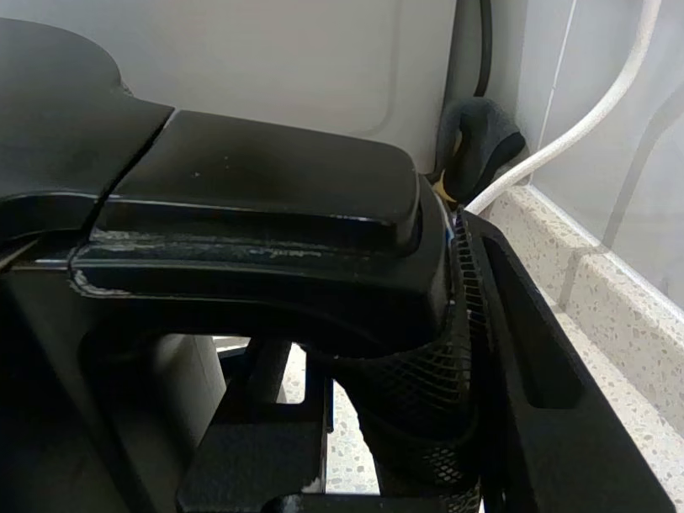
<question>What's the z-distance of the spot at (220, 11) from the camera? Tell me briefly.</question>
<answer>Maybe 30 cm.</answer>
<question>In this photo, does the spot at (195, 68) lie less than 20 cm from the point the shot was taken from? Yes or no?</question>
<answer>no</answer>
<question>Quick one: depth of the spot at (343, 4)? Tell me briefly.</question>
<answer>Approximately 32 cm.</answer>
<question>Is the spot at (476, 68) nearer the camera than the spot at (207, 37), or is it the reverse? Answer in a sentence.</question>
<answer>It's the spot at (207, 37).</answer>
